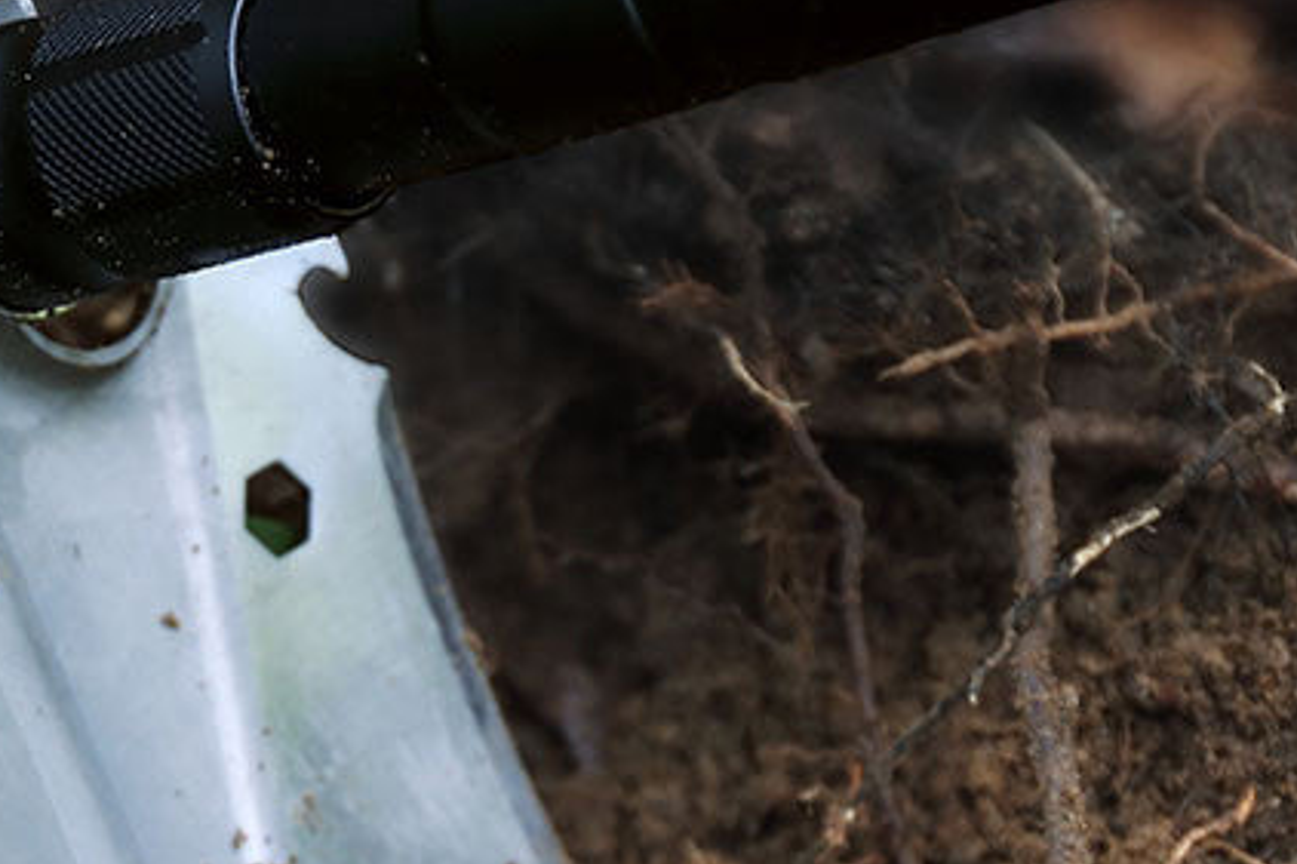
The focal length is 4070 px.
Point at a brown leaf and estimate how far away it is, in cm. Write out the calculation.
Pixel: (1166, 50)
Edges: (1049, 19), (1261, 72)
Size in pixels = √((1261 - 1049)² + (72 - 19)²) = 219 px
Physical size ≈ 3.3 cm
Depth = focal length × physical size / size in pixels = 4070 × 3.3 / 219 = 61.3 cm
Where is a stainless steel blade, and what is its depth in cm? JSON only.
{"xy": [106, 810], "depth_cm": 56.2}
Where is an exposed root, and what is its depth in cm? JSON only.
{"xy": [1061, 822], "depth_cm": 56.9}
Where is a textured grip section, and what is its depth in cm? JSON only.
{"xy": [99, 146], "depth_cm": 53.0}
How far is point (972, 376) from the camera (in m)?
0.605
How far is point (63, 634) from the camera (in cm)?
56.7
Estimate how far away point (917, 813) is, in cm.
59.9
